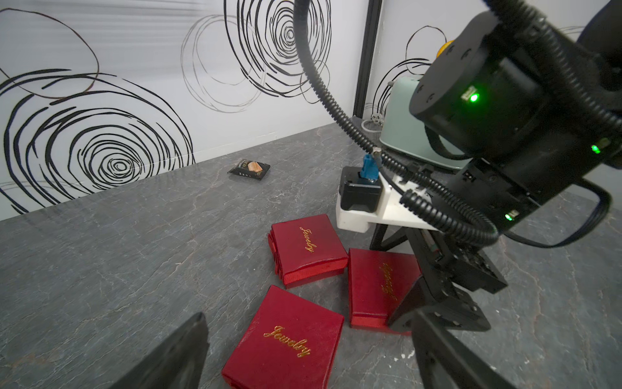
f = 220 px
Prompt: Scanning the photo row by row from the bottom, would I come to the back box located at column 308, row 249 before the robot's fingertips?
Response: No.

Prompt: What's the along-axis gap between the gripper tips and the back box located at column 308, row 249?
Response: The back box located at column 308, row 249 is 160 millimetres ahead.

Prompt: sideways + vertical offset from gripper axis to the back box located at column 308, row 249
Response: You'd move 1 millimetre to the left and 97 millimetres down.

